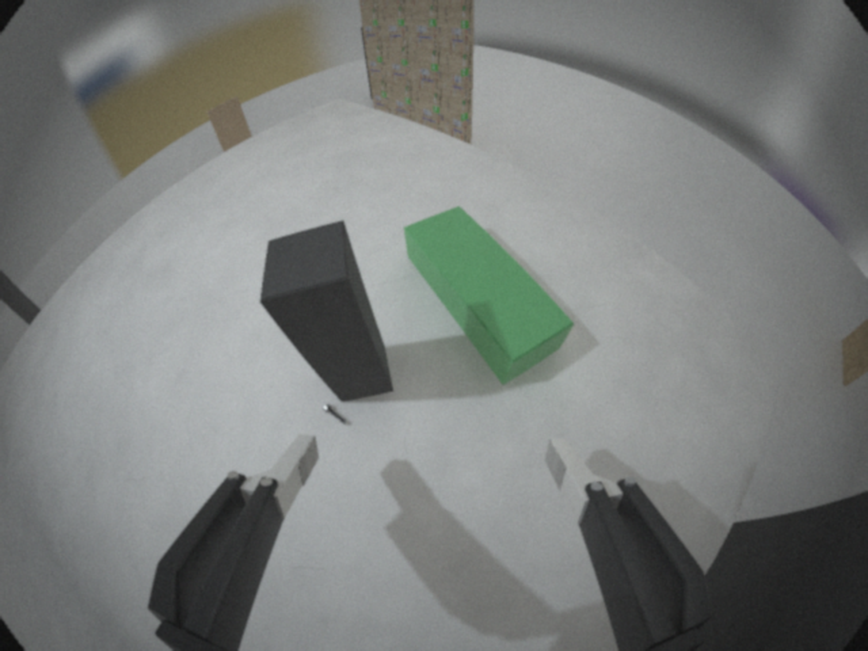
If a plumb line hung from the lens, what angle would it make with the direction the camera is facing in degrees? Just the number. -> 32
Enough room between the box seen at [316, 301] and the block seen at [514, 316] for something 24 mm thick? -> Yep
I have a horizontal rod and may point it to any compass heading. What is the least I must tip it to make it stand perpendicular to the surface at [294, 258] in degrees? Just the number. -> 90
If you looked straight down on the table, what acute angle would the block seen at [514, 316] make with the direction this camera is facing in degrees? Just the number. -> 27
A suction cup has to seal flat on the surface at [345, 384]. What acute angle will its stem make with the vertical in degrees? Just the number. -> 90
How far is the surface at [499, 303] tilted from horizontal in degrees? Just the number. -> 0
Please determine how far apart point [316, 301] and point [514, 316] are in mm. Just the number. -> 113
